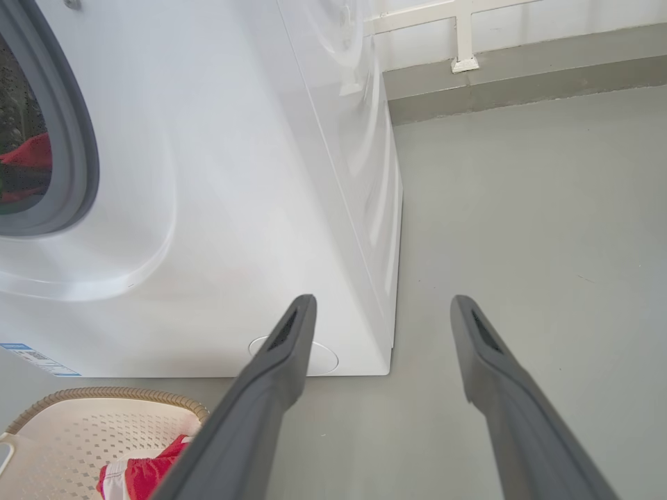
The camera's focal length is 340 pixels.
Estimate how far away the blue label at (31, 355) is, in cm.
50.1
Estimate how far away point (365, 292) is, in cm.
32.4
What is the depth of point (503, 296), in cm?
47.4
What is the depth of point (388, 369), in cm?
39.8
